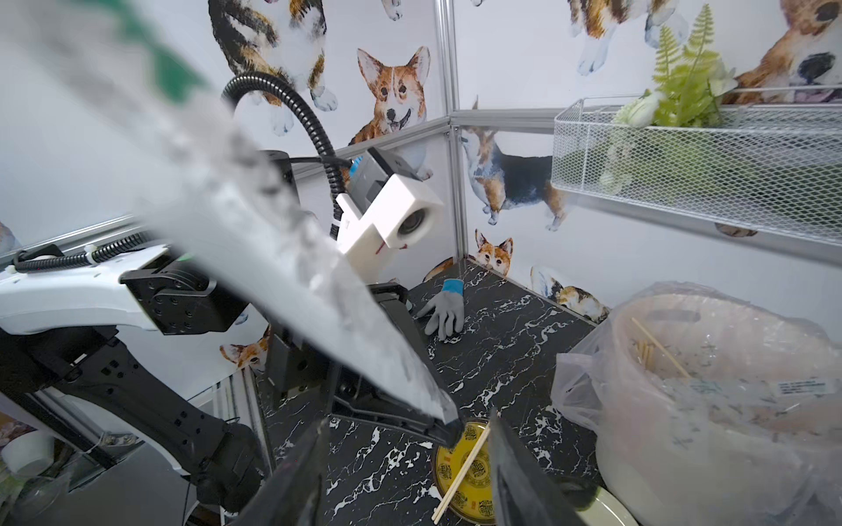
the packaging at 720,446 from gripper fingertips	0.325 m
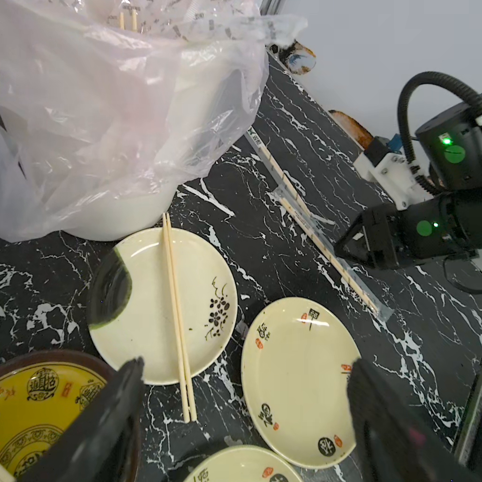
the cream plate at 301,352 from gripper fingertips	0.290 m
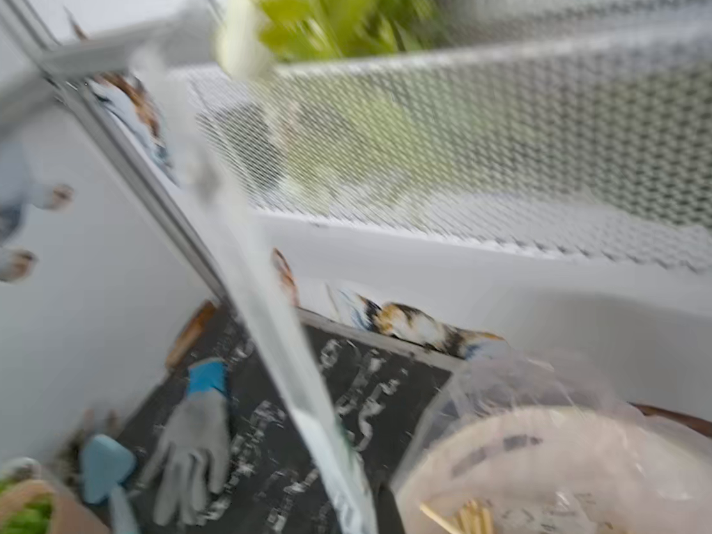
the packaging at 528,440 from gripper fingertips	0.184 m
